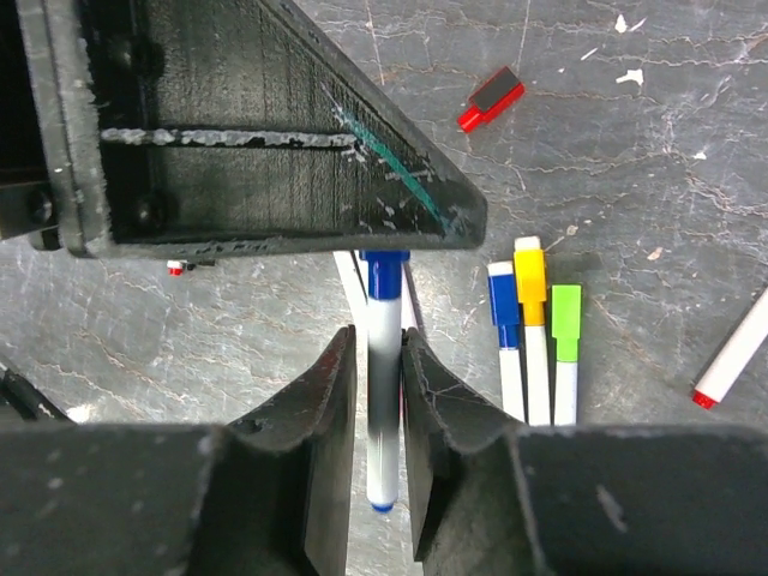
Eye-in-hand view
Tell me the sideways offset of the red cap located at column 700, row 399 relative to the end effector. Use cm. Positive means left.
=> -13.3
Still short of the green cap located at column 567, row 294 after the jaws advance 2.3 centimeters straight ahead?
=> Yes
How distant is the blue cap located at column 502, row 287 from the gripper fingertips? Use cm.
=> 9.2
